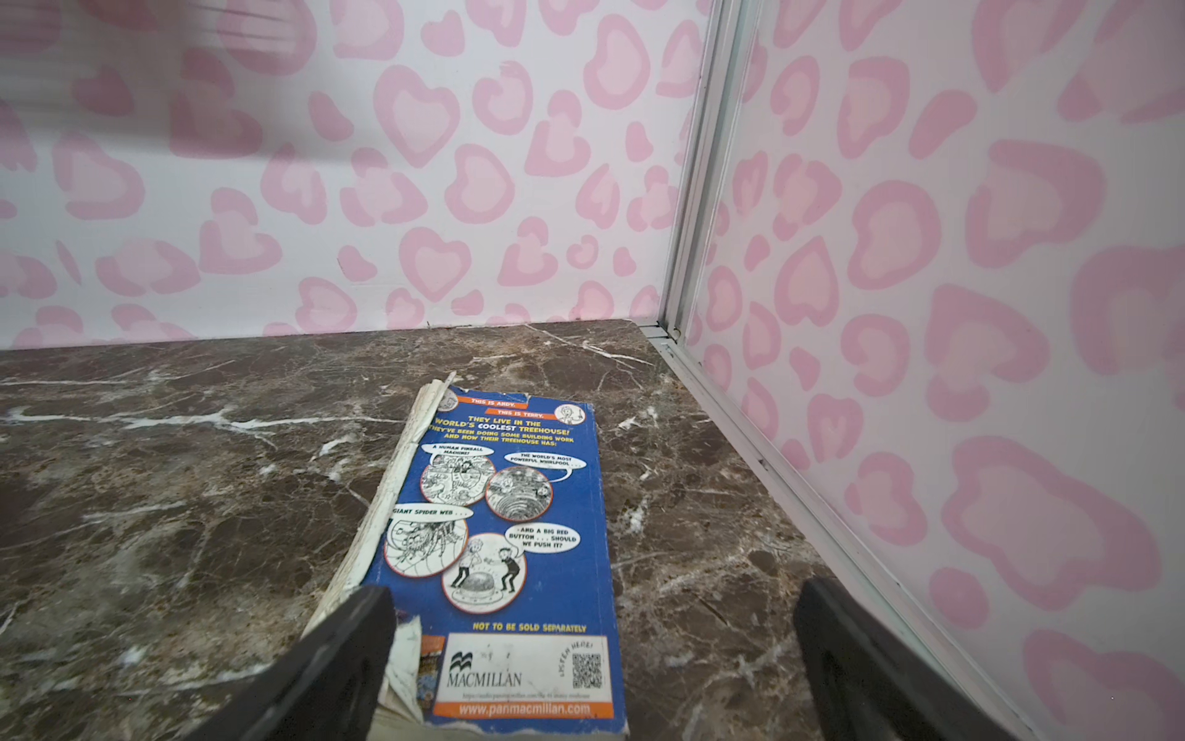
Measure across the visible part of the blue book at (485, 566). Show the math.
Actual size: about 11.4 cm
Edge pixels: (364, 579), (607, 554)
Size in the image = sqrt((607 - 364)^2 + (579 - 554)^2) = 244 px
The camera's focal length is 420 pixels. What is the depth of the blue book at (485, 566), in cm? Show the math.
Depth = focal length * actual size / size in the image = 420 * 11.4 / 244 = 19.6 cm
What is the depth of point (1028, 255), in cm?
23.1
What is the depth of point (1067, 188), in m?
0.214
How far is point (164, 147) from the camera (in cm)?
35.3
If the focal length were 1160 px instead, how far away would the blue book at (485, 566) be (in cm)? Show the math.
Depth = focal length * actual size / size in the image = 1160 * 11.4 / 244 = 54.2 cm
